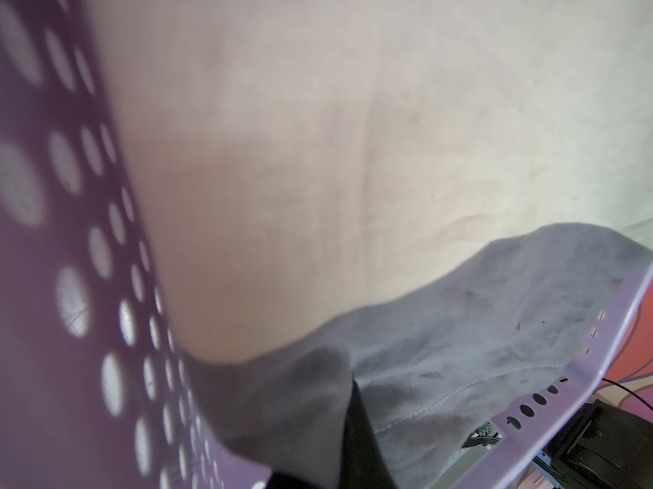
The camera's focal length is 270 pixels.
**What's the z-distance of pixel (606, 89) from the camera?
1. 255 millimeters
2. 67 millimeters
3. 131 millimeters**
2

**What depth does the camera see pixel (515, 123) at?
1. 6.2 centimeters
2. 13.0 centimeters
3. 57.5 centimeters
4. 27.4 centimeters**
1

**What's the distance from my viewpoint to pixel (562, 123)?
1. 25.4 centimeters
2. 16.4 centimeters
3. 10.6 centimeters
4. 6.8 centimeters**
4

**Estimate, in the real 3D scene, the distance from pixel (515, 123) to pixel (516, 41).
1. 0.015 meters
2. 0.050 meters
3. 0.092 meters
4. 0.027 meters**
1

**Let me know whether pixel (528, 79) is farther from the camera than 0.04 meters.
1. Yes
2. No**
1

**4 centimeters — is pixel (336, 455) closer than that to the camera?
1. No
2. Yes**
1

